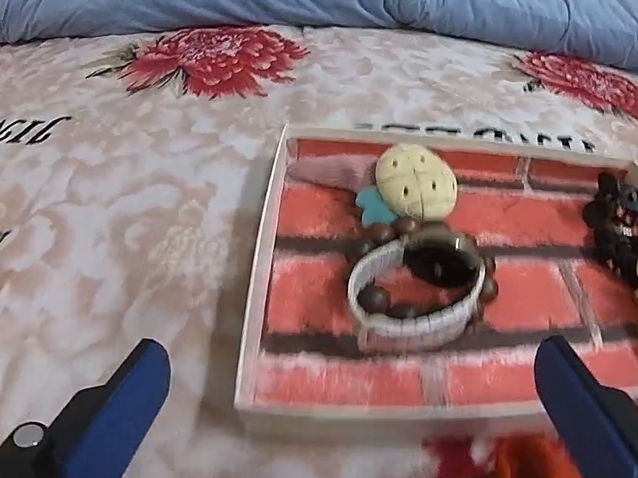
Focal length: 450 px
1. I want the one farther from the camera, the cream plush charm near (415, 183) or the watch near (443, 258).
The more distant is the cream plush charm.
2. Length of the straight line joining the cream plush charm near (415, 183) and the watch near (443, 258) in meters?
0.074 m or so.
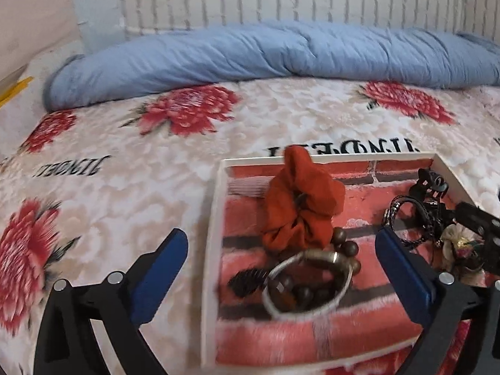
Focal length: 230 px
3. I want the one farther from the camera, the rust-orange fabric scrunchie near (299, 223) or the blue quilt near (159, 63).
The more distant is the blue quilt.
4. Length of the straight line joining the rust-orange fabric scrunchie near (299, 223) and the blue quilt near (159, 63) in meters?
0.613 m or so.
